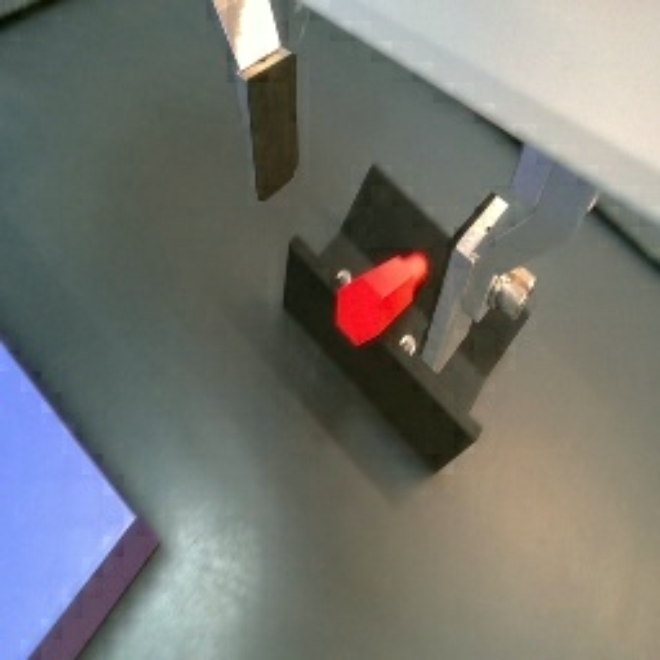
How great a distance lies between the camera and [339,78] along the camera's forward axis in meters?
0.34

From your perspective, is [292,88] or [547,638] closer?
[292,88]

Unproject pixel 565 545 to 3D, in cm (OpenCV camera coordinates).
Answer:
(13.9, 9.1, 22.8)

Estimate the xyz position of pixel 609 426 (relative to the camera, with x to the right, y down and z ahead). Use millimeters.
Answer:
(188, 46, 262)

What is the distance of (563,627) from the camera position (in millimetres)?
212

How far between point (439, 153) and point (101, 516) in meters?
0.30

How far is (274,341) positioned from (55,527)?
131mm

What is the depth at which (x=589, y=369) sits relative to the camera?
0.28m

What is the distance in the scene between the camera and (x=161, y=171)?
277mm

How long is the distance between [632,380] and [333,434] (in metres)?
0.22

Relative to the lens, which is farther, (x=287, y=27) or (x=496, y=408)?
(x=287, y=27)

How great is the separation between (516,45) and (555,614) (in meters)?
0.23

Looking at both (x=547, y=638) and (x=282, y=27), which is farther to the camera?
(x=282, y=27)

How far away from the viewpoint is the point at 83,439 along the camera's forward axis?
20.7 centimetres

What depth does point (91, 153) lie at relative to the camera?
27.4 cm

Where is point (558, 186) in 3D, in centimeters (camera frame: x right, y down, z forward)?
(5.0, -2.3, 8.5)

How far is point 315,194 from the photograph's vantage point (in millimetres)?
292

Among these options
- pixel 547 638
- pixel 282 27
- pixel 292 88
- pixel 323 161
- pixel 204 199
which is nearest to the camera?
pixel 292 88

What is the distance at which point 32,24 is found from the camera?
30.8 cm

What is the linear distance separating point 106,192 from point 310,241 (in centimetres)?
13.6

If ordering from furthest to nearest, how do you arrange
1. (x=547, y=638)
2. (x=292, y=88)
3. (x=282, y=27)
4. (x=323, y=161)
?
(x=282, y=27)
(x=323, y=161)
(x=547, y=638)
(x=292, y=88)

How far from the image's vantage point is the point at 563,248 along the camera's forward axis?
31.3 centimetres

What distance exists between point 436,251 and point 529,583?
0.493ft
